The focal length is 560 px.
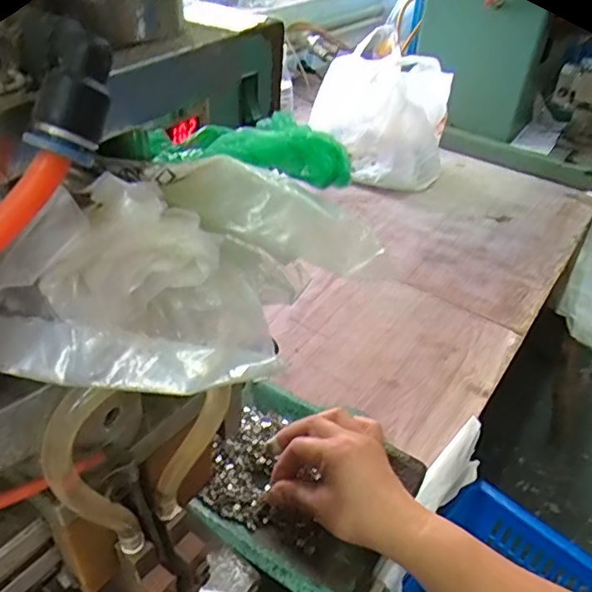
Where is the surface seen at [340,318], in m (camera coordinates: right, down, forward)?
(0.057, 0.029, 0.717)

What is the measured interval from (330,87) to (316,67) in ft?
1.473

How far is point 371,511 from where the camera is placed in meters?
0.384

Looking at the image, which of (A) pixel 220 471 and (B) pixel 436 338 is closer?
(A) pixel 220 471

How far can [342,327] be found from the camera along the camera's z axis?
707 mm

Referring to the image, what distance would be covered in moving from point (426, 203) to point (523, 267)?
0.706 feet

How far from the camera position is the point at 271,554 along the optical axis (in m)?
0.403

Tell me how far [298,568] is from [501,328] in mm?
450

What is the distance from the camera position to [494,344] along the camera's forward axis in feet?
2.332

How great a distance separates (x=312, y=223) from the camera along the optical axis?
5.92 inches

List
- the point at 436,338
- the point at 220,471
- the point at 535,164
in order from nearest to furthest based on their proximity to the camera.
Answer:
the point at 220,471, the point at 436,338, the point at 535,164

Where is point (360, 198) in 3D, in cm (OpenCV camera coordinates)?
(11.1, -16.8, 96.8)

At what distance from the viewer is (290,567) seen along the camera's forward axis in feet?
1.291

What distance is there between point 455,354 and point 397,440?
0.508 feet

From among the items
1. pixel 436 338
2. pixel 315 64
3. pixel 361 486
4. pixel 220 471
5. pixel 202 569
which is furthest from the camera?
pixel 315 64

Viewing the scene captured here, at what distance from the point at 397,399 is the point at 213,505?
0.262m

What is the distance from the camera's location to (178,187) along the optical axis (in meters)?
0.148

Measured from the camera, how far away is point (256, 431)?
19.22 inches

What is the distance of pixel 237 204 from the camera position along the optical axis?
148 millimetres

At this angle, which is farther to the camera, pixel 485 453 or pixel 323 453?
pixel 485 453

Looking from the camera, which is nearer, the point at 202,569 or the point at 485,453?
the point at 202,569

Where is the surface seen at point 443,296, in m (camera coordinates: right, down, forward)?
(0.202, 0.001, 0.771)
